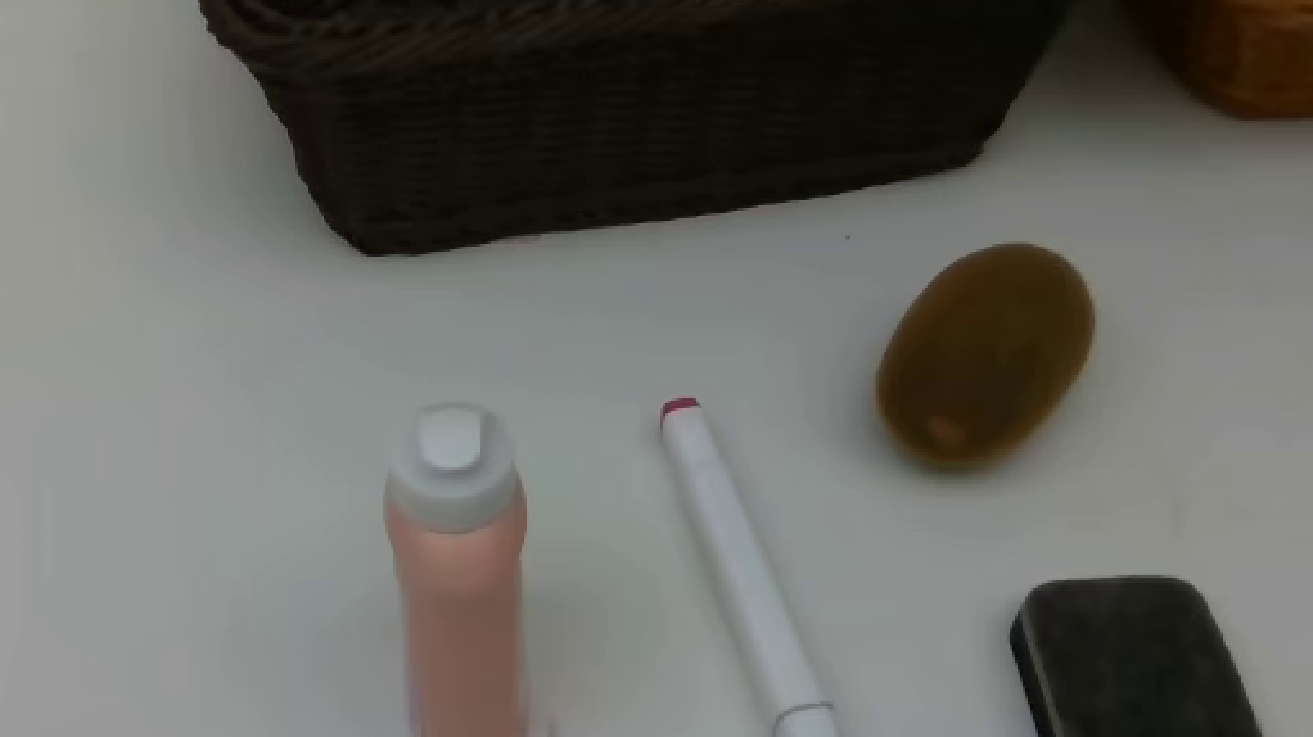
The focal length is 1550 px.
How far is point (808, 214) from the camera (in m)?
0.568
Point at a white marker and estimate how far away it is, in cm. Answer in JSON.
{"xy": [764, 615], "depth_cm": 44.4}
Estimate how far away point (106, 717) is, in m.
0.444
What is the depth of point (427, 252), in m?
0.555
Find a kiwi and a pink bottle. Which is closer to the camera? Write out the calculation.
Kiwi: pixel (987, 353), depth ≈ 46.2 cm
Pink bottle: pixel (461, 599), depth ≈ 36.7 cm
Compare the depths: 36.7 < 46.2
Closer: pink bottle
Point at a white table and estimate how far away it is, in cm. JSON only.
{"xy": [52, 437], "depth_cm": 50.5}
